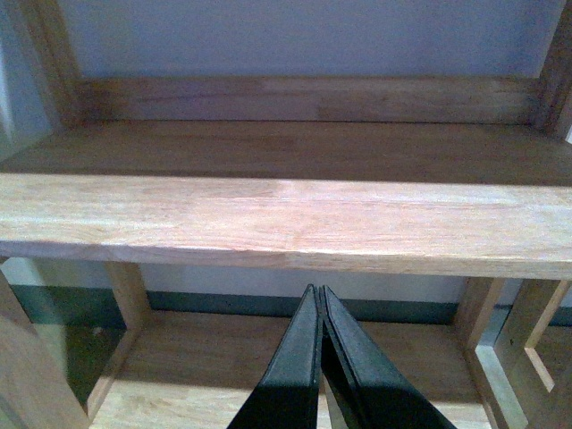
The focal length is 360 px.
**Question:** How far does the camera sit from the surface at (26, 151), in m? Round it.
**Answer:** 0.41 metres

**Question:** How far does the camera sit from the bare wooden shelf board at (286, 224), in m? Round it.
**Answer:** 0.27 metres

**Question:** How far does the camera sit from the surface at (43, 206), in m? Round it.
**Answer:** 0.30 metres

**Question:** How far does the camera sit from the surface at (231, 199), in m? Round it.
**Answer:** 0.31 metres

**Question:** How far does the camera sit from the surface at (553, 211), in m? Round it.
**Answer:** 0.29 metres

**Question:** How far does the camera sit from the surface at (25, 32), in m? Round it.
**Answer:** 0.43 metres

